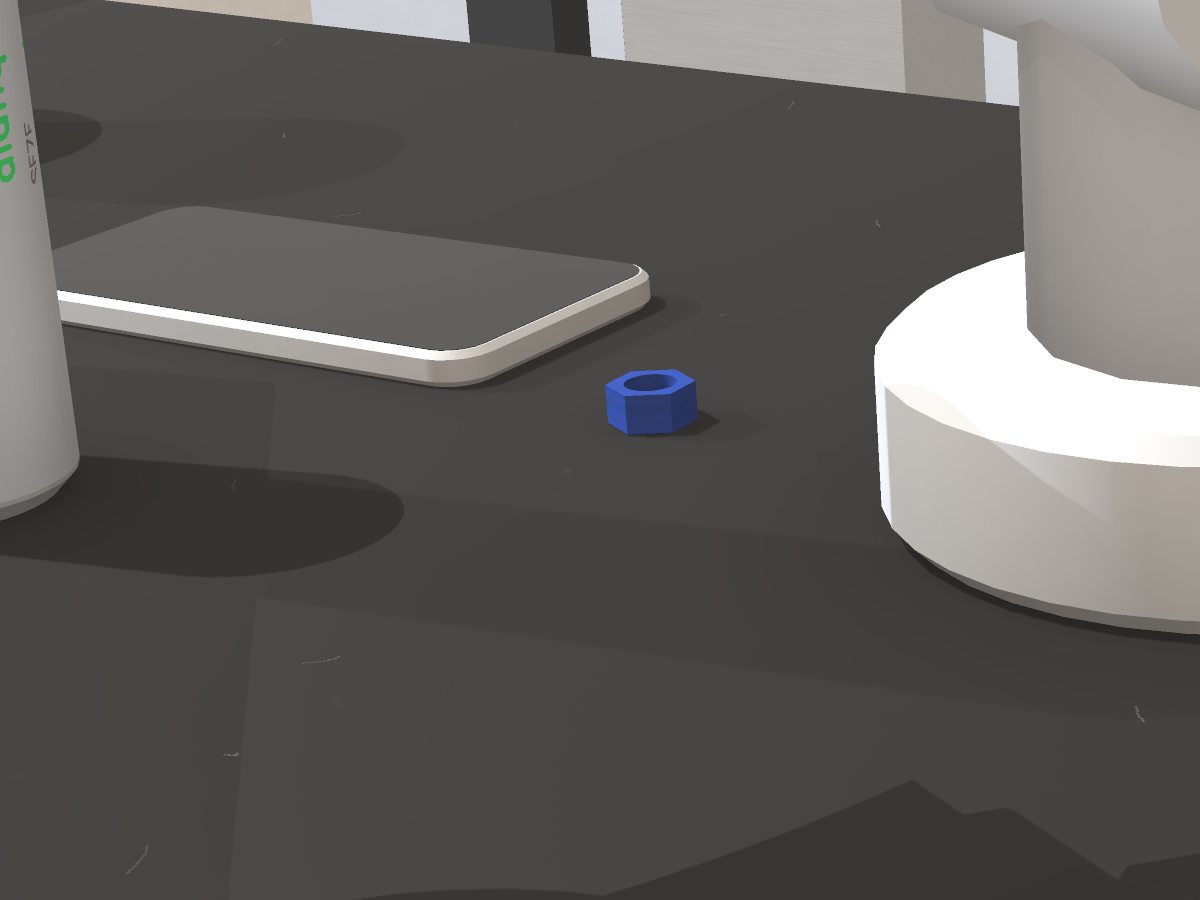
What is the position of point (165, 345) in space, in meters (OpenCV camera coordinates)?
(-0.099, -0.024, 0.750)

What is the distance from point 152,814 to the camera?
0.511 m

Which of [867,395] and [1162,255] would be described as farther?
[867,395]

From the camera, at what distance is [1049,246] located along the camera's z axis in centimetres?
57.2

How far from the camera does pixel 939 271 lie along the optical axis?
0.758 meters

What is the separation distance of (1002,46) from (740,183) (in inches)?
128.86

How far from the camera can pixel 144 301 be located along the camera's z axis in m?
0.756

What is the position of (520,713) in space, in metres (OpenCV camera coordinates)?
(-0.013, 0.043, 0.537)

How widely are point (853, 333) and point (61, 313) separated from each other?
0.189 m

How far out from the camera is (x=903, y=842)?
0.481 metres

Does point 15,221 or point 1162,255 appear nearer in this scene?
point 1162,255

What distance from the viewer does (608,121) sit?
0.923m

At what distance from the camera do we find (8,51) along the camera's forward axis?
0.626 meters

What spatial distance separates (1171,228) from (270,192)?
1.232ft

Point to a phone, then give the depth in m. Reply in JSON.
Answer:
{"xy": [339, 294], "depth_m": 0.749}

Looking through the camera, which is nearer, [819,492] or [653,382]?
[819,492]

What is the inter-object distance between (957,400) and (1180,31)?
0.085 metres

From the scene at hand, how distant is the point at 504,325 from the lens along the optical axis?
2.348 feet
